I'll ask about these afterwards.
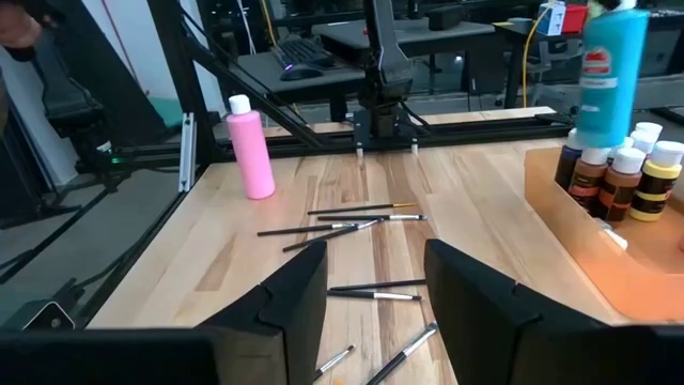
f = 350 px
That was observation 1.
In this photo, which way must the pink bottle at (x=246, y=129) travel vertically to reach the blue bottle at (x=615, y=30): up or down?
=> up
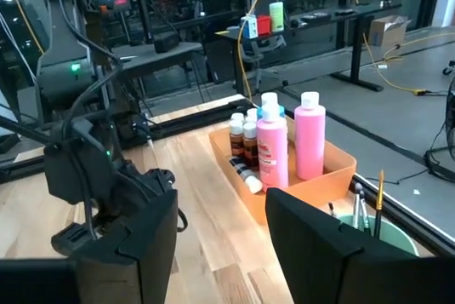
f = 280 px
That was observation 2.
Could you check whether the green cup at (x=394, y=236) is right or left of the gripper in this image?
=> right
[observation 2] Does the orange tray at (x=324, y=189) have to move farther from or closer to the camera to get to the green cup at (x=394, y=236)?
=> closer
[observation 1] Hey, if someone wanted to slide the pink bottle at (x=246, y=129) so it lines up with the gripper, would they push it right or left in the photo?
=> right
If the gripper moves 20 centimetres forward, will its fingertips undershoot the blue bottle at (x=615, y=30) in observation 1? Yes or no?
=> yes
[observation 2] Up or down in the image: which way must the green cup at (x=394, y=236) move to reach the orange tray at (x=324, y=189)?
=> up
